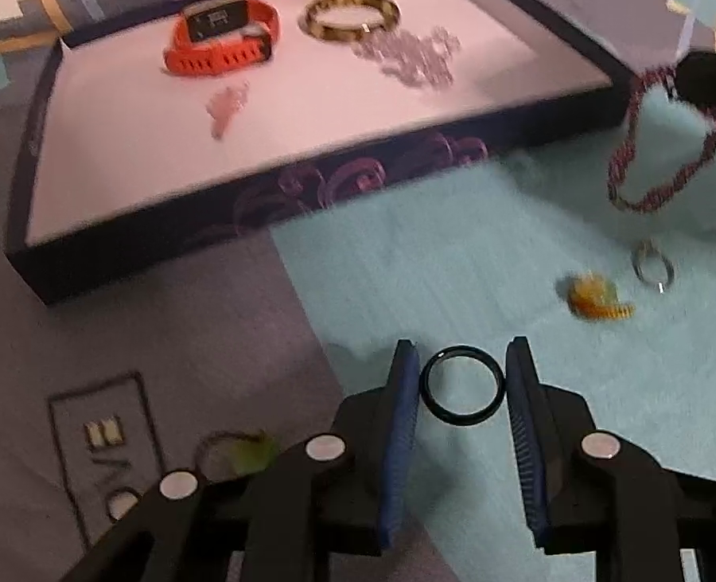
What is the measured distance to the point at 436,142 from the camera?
0.615ft

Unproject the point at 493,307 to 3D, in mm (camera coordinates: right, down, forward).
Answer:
(48, 6, 168)

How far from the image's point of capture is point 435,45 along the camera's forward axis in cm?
26.5

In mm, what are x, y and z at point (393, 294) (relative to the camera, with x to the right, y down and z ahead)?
(12, 1, 173)

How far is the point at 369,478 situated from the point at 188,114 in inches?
8.34

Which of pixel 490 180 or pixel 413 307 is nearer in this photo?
pixel 413 307

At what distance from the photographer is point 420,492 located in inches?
5.29

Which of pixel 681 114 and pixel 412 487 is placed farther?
pixel 681 114

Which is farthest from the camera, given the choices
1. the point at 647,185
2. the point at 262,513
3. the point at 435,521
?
the point at 647,185

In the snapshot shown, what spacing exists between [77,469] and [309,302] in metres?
0.103

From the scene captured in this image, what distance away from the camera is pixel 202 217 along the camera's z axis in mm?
171

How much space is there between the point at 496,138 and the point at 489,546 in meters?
0.162

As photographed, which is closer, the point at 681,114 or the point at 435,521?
the point at 435,521

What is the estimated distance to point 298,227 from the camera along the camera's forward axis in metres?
0.191

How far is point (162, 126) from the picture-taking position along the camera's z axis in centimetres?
22.5

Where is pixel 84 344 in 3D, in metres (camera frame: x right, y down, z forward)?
(-0.103, 0.022, 0.163)

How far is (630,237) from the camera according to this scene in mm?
183

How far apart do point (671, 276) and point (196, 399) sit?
186mm

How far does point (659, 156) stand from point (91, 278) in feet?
0.890

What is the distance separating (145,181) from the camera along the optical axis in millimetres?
204

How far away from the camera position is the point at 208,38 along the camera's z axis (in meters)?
0.270

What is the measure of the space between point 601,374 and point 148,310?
6.40 inches

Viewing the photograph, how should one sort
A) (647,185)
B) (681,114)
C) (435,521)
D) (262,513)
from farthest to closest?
(681,114) > (647,185) > (435,521) > (262,513)
